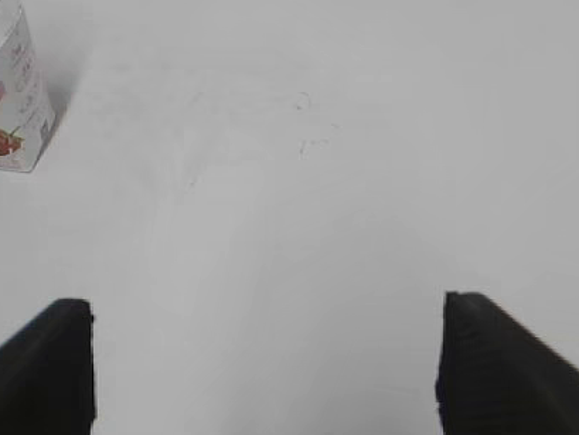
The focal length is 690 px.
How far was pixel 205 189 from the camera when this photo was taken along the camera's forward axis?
1.422 ft

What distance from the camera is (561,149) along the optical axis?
47.1 cm

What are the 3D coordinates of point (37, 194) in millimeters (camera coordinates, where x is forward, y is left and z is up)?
(422, 154, 14)

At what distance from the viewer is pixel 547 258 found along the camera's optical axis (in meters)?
0.42

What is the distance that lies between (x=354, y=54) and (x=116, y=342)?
274mm

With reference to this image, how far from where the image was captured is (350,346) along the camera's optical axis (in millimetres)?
378

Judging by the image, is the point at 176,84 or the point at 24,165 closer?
the point at 24,165

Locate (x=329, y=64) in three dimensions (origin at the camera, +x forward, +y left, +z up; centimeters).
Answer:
(50.6, -2.9, 11.2)

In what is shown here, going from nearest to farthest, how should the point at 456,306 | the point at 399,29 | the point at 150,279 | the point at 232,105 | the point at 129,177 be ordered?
the point at 456,306
the point at 150,279
the point at 129,177
the point at 232,105
the point at 399,29

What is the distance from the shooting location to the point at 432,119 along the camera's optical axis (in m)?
0.48

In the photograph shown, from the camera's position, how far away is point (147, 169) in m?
0.44

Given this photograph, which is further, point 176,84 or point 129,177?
point 176,84

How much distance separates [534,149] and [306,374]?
0.23 metres

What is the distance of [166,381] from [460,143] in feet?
0.82

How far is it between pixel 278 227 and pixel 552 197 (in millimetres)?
177

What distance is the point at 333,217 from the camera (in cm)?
42.7

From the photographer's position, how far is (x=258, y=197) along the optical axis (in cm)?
43.2

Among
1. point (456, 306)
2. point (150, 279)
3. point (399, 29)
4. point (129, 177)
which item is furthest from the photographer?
point (399, 29)

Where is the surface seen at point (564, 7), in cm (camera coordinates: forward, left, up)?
(56.0, -22.0, 16.8)

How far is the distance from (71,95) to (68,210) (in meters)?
0.10

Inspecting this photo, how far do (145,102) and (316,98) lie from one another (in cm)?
11.8

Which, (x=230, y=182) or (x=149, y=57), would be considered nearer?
(x=230, y=182)

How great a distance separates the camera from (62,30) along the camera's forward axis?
51.0 centimetres
